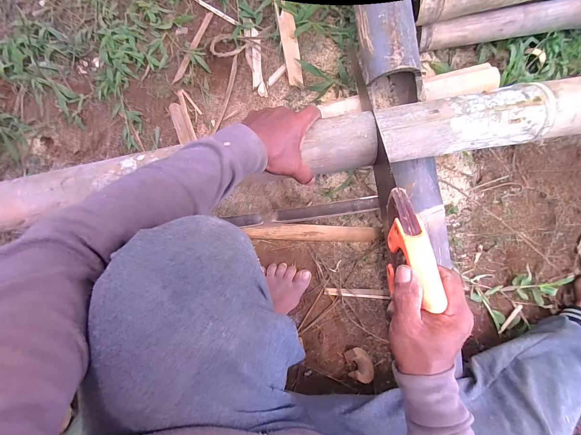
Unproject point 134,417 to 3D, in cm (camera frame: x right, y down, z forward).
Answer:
(-10.5, 13.4, 19.5)

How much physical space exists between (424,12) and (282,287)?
0.59 m

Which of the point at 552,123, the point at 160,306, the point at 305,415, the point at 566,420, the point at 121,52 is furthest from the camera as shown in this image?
the point at 121,52

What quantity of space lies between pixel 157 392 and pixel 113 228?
0.13 m

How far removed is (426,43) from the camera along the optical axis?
60.4cm

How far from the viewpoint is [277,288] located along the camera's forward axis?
0.57 meters

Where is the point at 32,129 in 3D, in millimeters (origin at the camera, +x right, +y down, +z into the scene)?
(-538, -184, 604)

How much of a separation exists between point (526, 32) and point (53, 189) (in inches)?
36.21

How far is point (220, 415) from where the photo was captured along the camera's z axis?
218 mm

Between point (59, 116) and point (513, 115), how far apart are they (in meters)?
0.83

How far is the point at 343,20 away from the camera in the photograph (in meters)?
0.64

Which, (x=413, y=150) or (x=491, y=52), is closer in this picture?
(x=413, y=150)

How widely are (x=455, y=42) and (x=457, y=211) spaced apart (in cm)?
36.3

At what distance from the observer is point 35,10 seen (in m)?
0.63

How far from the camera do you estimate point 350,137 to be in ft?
1.30

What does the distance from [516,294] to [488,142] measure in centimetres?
37.0

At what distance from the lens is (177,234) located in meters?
0.20

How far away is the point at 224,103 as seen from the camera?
63.1 cm

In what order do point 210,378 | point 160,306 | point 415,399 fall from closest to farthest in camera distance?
point 160,306 < point 210,378 < point 415,399

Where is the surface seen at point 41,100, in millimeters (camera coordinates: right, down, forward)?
(-529, -248, 613)

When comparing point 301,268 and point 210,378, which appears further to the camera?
point 301,268

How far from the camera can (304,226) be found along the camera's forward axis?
58.3 centimetres

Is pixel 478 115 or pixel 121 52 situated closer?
pixel 478 115
